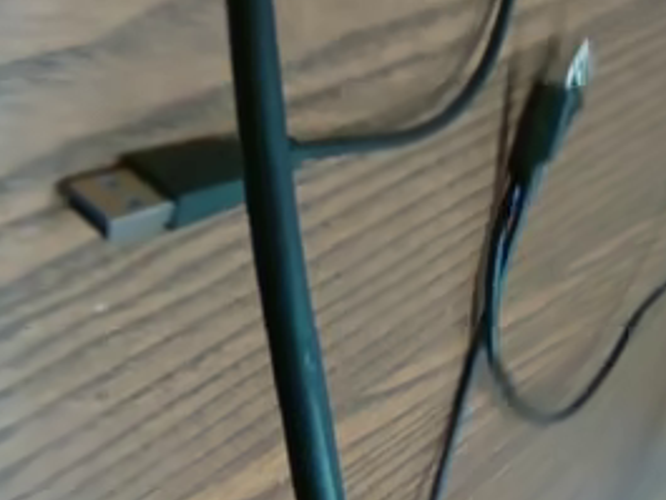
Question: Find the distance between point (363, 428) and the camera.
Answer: Roughly 0.241 m.

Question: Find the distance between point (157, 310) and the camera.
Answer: Roughly 0.162 m.

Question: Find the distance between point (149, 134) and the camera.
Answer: Roughly 0.149 m.

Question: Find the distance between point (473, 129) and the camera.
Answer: Roughly 0.246 m.

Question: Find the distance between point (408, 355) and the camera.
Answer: Roughly 0.252 m.

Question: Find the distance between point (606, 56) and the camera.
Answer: Roughly 0.316 m.

